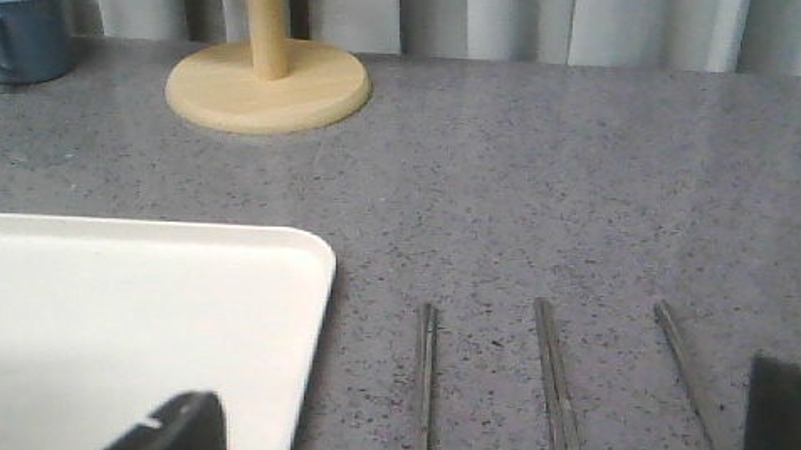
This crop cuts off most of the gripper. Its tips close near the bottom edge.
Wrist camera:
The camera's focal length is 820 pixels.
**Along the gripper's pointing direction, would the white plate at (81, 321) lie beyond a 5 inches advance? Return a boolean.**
true

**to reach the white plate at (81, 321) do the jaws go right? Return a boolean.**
false

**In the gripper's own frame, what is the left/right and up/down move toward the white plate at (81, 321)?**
7.8 inches to the left / 4.7 inches down

